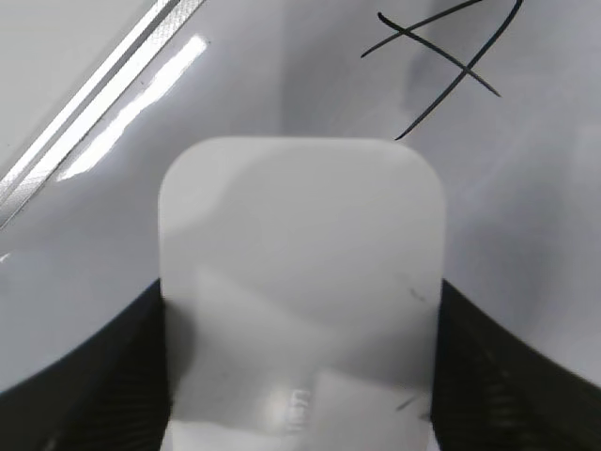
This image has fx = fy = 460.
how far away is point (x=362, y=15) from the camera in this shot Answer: 237 mm
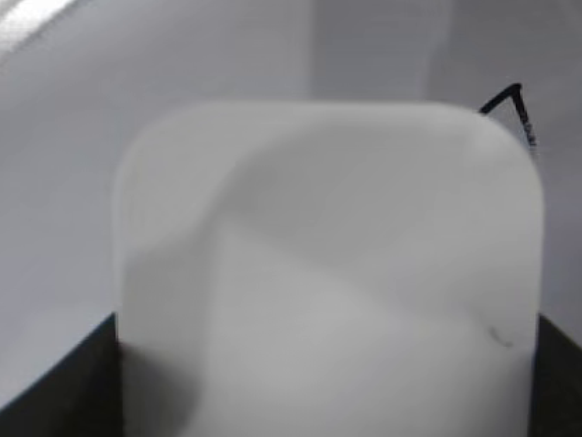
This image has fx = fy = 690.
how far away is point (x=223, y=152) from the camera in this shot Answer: 101 mm
